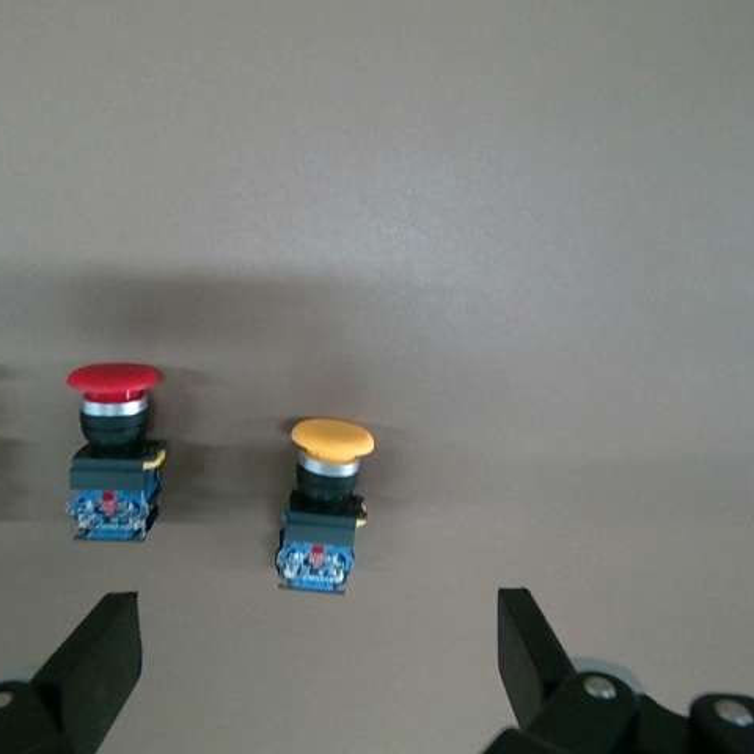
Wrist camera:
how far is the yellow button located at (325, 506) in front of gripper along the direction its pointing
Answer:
124 millimetres
